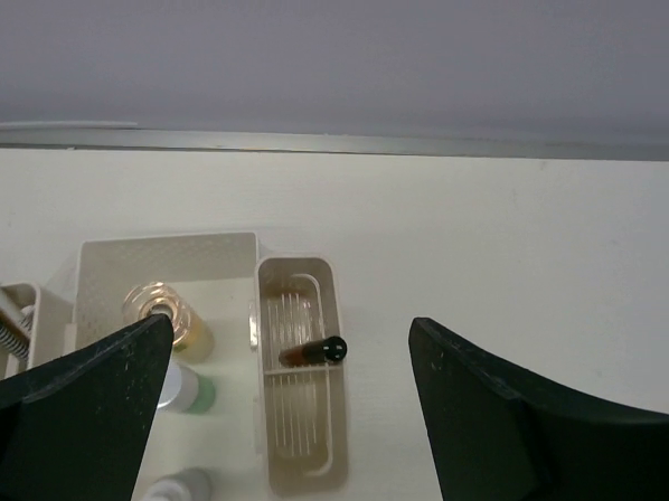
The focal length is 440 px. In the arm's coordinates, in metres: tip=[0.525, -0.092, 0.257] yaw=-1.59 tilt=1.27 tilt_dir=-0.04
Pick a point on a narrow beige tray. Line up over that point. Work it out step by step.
Narrow beige tray: pixel (302, 447)
Spot straight below the gripper: (284, 373)
Gap right in the image ~ 0.011 m
Gap up in the image ~ -0.038 m
Image right, in the arm's axes = (cos(yaw), sin(yaw)) = (cos(-1.59), sin(-1.59)) = (-0.019, -1.000)
Image up, in the arm's axes = (-sin(yaw), cos(yaw)) = (1.000, -0.019)
Move = gap right * image right + gap up * image up = 0.011 * (-0.019, -1.000) + (-0.038) * (1.000, -0.019) = (-0.038, -0.010) m
Target = tip + move = (0.525, -0.092) + (-0.038, -0.010) = (0.487, -0.102) m
Length of the move = sqrt((-0.038)**2 + (-0.010)**2) = 0.039 m
Lined up to begin with (within 0.02 m)? 0.039 >= 0.02, so no
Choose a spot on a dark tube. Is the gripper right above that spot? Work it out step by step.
Dark tube: pixel (313, 351)
Spot straight below the gripper: (284, 373)
Gap right in the image ~ 0.015 m
Gap up in the image ~ 0.009 m
Image right, in the arm's axes = (cos(yaw), sin(yaw)) = (cos(-1.59), sin(-1.59)) = (-0.019, -1.000)
Image up, in the arm's axes = (-sin(yaw), cos(yaw)) = (1.000, -0.019)
Move = gap right * image right + gap up * image up = 0.015 * (-0.019, -1.000) + 0.009 * (1.000, -0.019) = (0.009, -0.015) m
Target = tip + move = (0.525, -0.092) + (0.009, -0.015) = (0.534, -0.107) m
Length of the move = sqrt(0.009**2 + (-0.015)**2) = 0.017 m
Lined up (within 0.02 m)? 0.017 < 0.02, so yes
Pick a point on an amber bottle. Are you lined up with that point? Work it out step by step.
Amber bottle: pixel (189, 327)
Spot straight below the gripper: (284, 373)
Gap right in the image ~ -0.063 m
Gap up in the image ~ 0.037 m
Image right, in the arm's axes = (cos(yaw), sin(yaw)) = (cos(-1.59), sin(-1.59)) = (-0.019, -1.000)
Image up, in the arm's axes = (-sin(yaw), cos(yaw)) = (1.000, -0.019)
Move = gap right * image right + gap up * image up = -0.063 * (-0.019, -1.000) + 0.037 * (1.000, -0.019) = (0.038, 0.062) m
Target = tip + move = (0.525, -0.092) + (0.038, 0.062) = (0.563, -0.030) m
Length of the move = sqrt(0.038**2 + 0.062**2) = 0.073 m
Lined up (within 0.02 m)? 0.073 >= 0.02, so no
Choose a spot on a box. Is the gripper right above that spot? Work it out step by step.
Box: pixel (104, 280)
Spot straight below the gripper: (284, 373)
Gap right in the image ~ -0.128 m
Gap up in the image ~ 0.074 m
Image right, in the arm's axes = (cos(yaw), sin(yaw)) = (cos(-1.59), sin(-1.59)) = (-0.019, -1.000)
Image up, in the arm's axes = (-sin(yaw), cos(yaw)) = (1.000, -0.019)
Move = gap right * image right + gap up * image up = -0.128 * (-0.019, -1.000) + 0.074 * (1.000, -0.019) = (0.076, 0.127) m
Target = tip + move = (0.525, -0.092) + (0.076, 0.127) = (0.601, 0.035) m
Length of the move = sqrt(0.076**2 + 0.127**2) = 0.148 m
Lined up (within 0.02 m)? 0.148 >= 0.02, so no
